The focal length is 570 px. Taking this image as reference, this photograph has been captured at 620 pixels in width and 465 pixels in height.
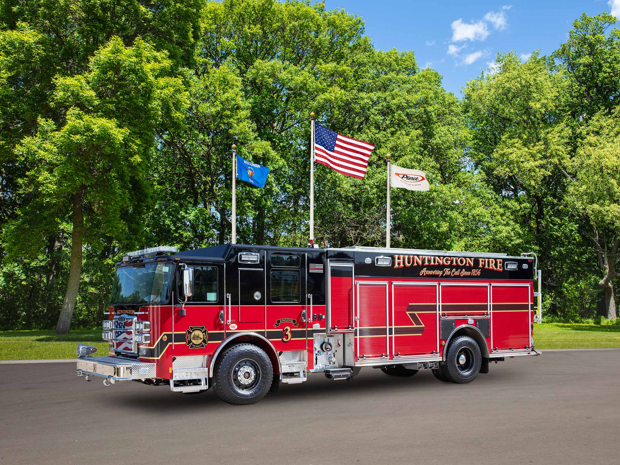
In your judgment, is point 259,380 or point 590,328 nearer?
point 259,380

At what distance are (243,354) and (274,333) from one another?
806mm

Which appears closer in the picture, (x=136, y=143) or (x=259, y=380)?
(x=259, y=380)

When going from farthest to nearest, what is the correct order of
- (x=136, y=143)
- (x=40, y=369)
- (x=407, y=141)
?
(x=407, y=141), (x=136, y=143), (x=40, y=369)

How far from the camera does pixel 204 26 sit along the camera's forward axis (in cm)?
3369

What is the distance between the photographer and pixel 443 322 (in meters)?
13.0

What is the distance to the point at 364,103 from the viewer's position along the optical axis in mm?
34765

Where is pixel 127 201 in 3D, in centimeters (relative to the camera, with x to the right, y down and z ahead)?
(-827, -142, 2573)

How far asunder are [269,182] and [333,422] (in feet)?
78.3

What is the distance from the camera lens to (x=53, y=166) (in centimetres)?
2383

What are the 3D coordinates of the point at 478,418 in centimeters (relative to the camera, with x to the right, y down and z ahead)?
(274, 302, 928)

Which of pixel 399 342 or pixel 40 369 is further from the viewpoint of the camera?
pixel 40 369

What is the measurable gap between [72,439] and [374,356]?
245 inches

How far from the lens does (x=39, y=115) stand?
80.6ft

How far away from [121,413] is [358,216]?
2492 cm

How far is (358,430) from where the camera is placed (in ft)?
27.6

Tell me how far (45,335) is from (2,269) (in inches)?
433

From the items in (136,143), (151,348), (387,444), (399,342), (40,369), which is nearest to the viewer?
(387,444)

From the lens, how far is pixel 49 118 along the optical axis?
25.3 metres

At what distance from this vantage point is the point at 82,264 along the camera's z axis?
31943mm

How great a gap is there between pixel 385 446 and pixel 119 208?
838 inches

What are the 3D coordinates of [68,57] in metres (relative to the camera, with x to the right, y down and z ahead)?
(-11.04, -8.00, 26.01)

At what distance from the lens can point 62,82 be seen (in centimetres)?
2292
